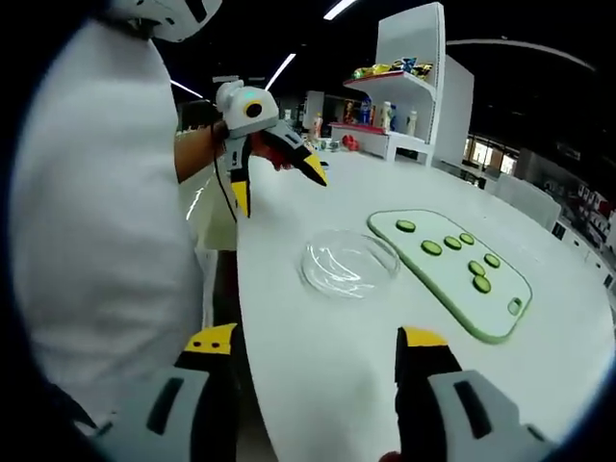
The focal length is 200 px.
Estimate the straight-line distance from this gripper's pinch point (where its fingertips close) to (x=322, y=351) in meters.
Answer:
0.036

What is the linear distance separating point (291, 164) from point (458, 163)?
136.69 inches

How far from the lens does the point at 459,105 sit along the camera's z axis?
2.174 m

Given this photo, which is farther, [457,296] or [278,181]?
[278,181]

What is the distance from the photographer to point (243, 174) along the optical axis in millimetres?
233

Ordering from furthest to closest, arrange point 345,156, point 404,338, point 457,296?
1. point 345,156
2. point 457,296
3. point 404,338

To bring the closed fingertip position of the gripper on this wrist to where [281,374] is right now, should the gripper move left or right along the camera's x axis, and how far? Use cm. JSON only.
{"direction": "left", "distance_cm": 3.7}

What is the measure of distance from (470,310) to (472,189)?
0.878 metres

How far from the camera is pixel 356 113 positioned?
1.278 meters

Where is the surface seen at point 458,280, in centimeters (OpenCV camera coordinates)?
(17.1, 5.9, 20.4)

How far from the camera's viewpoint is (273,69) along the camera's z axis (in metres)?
3.969

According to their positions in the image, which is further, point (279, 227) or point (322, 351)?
point (279, 227)

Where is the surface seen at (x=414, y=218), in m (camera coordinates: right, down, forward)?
(0.174, -0.024, 0.347)

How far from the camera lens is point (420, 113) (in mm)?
1009

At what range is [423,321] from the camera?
16.0 cm

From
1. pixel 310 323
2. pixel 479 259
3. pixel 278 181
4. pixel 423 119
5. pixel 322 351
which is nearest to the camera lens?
pixel 322 351

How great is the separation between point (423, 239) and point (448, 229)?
0.300 feet

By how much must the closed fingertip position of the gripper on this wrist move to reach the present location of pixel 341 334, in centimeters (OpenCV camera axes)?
(0.6, 2.7, 2.2)

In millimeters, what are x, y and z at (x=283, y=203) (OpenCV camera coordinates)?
(-65, -52, 364)

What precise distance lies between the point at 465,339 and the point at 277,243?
0.240m

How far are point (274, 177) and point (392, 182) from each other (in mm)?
344

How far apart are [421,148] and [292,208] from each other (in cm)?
103.6

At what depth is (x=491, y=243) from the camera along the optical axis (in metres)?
0.306

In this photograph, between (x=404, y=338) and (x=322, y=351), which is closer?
(x=404, y=338)

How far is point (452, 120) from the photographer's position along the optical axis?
2.270m

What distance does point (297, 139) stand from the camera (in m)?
0.268

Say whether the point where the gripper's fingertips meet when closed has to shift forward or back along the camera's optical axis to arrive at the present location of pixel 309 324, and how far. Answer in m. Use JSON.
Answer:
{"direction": "forward", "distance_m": 0.028}
